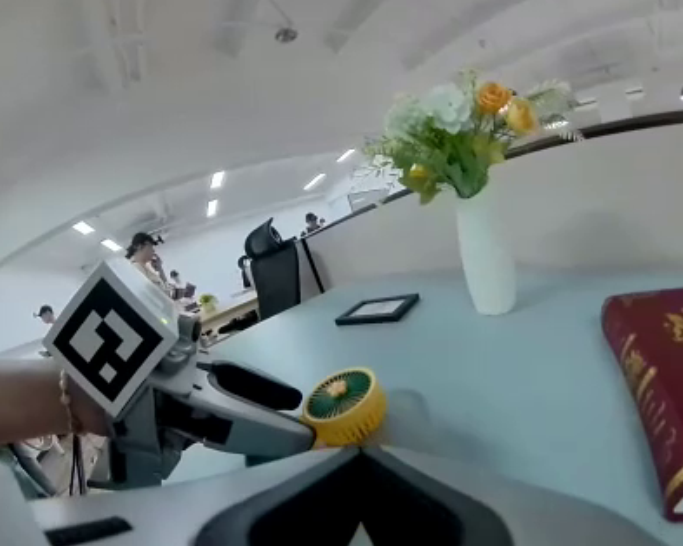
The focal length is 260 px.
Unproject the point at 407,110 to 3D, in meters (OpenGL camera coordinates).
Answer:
(0.071, 0.187, -0.280)

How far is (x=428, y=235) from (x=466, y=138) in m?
0.463

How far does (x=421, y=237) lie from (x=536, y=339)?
1.761 feet

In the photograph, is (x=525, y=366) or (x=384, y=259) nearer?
(x=525, y=366)

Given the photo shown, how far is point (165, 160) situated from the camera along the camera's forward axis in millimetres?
2420

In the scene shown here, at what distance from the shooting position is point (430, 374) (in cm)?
26.6

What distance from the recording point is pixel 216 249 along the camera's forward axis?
4376mm

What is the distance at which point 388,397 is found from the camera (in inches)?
10.00

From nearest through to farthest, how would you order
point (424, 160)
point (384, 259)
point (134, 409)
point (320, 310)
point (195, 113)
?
point (134, 409) < point (424, 160) < point (320, 310) < point (384, 259) < point (195, 113)

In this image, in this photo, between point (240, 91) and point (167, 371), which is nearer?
point (167, 371)

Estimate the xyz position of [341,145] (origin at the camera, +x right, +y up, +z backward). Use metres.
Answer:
(-0.015, 1.654, -3.341)

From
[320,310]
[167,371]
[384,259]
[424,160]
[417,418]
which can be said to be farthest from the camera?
[384,259]

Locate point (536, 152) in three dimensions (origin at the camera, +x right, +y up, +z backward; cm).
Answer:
(37.1, 25.3, -43.2)

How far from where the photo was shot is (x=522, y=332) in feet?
0.909

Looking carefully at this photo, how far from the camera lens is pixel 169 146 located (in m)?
2.428

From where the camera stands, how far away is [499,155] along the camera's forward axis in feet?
0.949

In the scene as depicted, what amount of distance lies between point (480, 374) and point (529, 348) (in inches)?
2.73

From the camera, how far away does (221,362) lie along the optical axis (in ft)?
0.715

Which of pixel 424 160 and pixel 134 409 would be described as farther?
pixel 424 160

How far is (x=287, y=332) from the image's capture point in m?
0.637

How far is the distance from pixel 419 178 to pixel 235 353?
0.556 meters

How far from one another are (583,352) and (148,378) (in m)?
0.365

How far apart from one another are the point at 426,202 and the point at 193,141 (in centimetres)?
303.0
